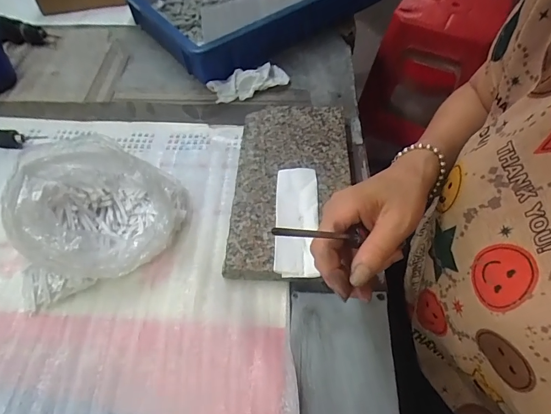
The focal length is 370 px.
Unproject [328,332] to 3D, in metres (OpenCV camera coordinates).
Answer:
(0.048, 0.115, 0.337)

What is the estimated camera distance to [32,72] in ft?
2.006

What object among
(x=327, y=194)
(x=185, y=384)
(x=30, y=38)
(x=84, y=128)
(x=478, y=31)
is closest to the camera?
(x=185, y=384)

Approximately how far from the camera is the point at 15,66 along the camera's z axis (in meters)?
0.618

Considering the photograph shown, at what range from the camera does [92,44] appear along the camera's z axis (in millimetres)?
665

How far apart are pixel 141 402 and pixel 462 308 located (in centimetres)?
28.4

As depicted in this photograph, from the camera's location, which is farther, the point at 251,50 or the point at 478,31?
the point at 478,31

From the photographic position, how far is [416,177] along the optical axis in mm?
293

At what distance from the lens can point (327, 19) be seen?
61.5 centimetres

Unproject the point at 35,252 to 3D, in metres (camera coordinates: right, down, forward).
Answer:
(-0.221, 0.042, 0.332)

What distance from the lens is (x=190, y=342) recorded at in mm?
335

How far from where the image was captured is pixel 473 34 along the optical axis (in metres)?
0.980

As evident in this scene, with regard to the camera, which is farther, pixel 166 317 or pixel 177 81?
pixel 177 81

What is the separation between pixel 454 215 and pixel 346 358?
154mm

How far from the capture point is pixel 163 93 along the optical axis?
0.575 meters

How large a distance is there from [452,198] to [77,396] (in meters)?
0.365

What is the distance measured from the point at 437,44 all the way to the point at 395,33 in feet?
0.562

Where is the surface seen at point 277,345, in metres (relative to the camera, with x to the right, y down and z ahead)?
(0.002, 0.125, 0.332)

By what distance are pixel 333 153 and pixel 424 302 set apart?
193 mm

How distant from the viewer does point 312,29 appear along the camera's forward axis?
0.613m

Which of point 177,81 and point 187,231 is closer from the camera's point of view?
point 187,231

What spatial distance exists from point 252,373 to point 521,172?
0.258 metres

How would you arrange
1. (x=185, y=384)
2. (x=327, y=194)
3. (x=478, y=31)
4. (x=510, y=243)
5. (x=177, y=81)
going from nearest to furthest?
(x=510, y=243)
(x=185, y=384)
(x=327, y=194)
(x=177, y=81)
(x=478, y=31)
